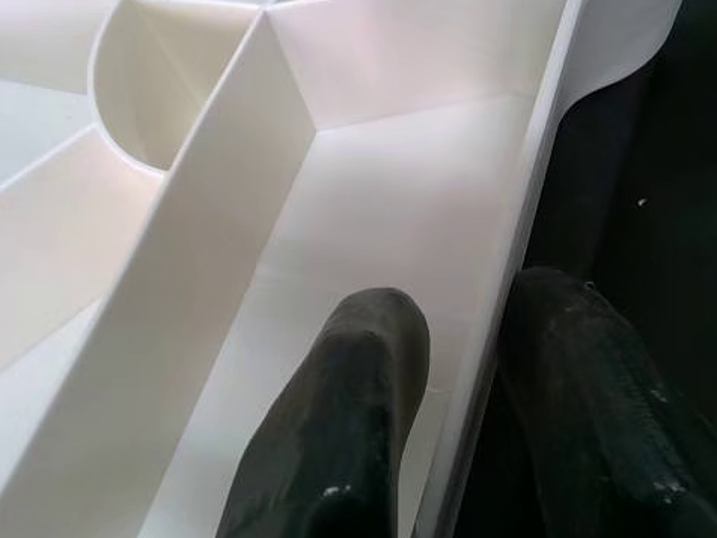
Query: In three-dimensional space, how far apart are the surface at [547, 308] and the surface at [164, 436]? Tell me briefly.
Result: Around 8.4 centimeters, point to point.
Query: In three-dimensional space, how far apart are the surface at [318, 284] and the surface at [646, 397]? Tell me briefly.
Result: Around 9.1 centimeters, point to point.
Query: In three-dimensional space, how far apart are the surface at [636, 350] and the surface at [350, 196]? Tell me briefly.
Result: Around 9.5 centimeters, point to point.
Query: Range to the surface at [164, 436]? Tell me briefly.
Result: Looks like 12.6 centimeters.
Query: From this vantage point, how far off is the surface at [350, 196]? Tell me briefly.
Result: About 15.1 centimeters from the camera.
